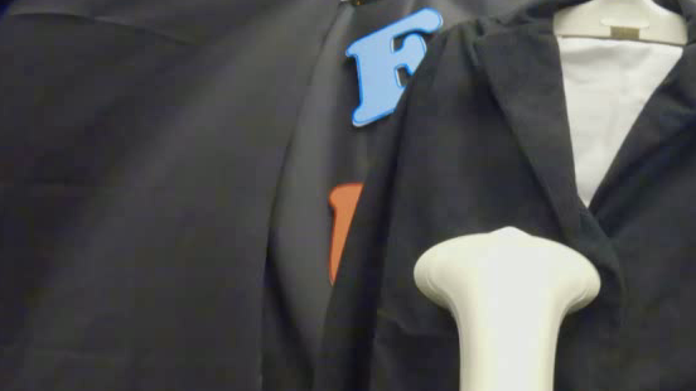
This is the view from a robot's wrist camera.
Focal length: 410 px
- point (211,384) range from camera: 30 inches.
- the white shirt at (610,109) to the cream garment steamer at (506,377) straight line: 10 inches.
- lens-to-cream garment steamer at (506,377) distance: 4 inches.
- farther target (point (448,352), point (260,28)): Point (260,28).
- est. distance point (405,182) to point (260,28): 32 inches.
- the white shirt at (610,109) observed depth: 10 inches.
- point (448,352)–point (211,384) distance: 27 inches.
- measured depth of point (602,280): 8 inches.
